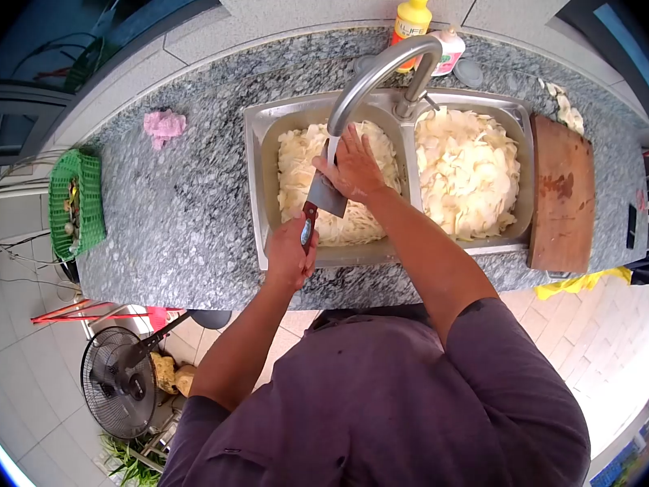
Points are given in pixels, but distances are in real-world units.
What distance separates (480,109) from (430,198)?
30.3cm

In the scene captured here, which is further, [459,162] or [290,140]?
[290,140]

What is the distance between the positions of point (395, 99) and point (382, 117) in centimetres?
12.4

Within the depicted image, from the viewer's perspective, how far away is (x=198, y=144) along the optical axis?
1.796 feet

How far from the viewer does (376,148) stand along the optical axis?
0.632m

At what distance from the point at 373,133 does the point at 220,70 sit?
42.8 cm

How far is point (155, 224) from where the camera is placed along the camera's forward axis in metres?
0.601

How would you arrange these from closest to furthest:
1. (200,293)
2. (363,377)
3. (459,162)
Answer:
(363,377), (459,162), (200,293)

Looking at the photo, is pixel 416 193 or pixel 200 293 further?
pixel 200 293

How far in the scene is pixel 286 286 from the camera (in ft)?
1.236

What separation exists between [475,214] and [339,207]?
357mm

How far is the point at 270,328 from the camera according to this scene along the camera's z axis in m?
0.368

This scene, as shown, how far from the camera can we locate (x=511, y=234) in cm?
54.0

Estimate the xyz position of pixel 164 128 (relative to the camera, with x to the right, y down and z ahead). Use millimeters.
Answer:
(-419, -308, 510)

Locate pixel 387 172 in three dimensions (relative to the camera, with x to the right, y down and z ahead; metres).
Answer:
(0.162, -0.184, 0.617)

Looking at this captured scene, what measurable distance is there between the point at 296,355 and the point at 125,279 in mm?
725

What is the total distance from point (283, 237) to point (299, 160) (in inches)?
11.92

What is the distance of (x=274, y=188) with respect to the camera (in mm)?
637

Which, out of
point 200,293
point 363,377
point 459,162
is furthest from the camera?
point 200,293

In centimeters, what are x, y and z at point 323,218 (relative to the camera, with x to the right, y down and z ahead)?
(-0.3, -6.1, 61.3)

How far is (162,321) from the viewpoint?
1.429 meters

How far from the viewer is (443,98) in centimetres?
45.3
